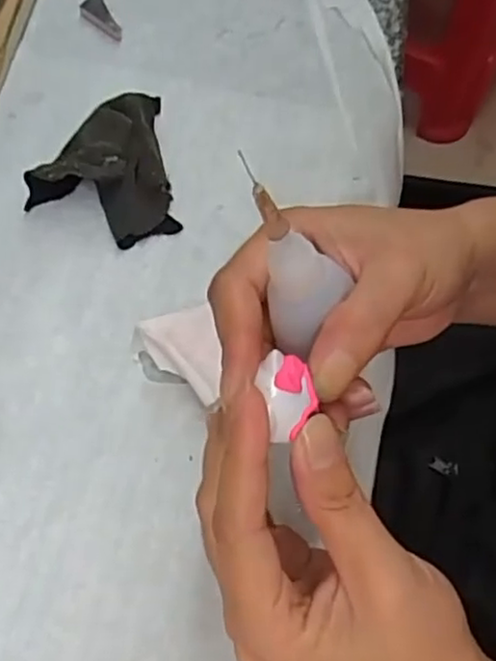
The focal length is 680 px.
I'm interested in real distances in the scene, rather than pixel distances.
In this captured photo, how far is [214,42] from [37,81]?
4.24 inches

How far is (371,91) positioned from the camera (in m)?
0.41

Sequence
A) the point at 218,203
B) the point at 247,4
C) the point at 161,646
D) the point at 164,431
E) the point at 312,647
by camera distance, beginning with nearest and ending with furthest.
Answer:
the point at 312,647, the point at 161,646, the point at 164,431, the point at 218,203, the point at 247,4

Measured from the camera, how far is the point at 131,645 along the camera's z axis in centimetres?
26.7

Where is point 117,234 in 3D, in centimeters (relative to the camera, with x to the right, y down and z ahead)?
(-6.6, -4.8, 34.7)

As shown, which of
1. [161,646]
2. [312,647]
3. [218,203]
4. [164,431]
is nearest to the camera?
[312,647]

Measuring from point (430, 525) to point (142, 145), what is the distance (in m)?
0.25

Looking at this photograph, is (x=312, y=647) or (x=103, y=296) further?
(x=103, y=296)

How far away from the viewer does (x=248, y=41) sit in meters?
0.42

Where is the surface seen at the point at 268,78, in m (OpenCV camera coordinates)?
(0.012, -0.147, 0.406)

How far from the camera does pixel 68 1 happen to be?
1.396 feet

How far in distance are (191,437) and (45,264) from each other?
11.8cm

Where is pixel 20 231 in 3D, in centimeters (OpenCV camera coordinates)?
(-11.7, -5.0, 35.3)

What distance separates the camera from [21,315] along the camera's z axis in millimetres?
332

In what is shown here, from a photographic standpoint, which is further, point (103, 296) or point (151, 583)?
point (103, 296)

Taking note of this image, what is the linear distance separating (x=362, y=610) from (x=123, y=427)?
0.15 metres

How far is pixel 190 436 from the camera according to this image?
30.8 cm

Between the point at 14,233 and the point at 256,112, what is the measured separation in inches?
5.94

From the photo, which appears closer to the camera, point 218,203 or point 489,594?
point 489,594

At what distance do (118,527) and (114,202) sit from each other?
159 mm

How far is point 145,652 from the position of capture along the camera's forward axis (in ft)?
0.87

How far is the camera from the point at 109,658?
0.27 metres

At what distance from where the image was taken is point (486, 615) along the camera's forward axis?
324 millimetres
